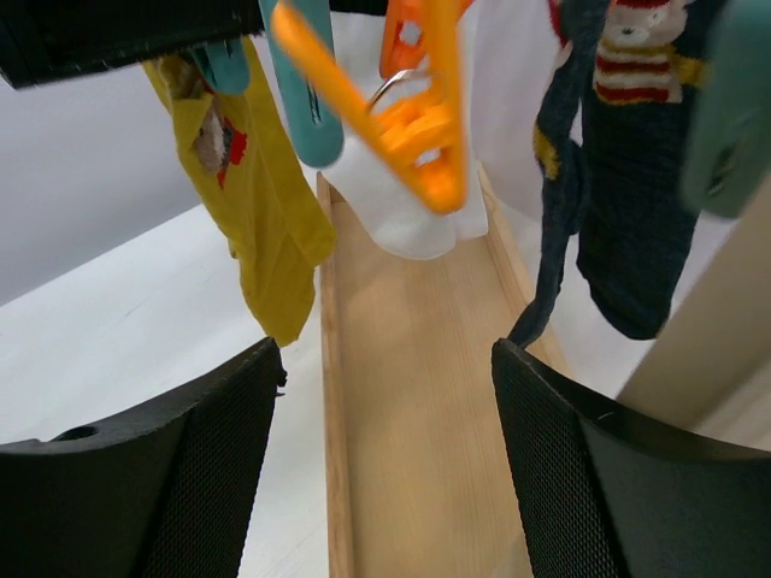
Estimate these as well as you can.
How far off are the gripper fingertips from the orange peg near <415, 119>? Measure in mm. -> approx 71 mm
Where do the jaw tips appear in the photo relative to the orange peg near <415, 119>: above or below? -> below
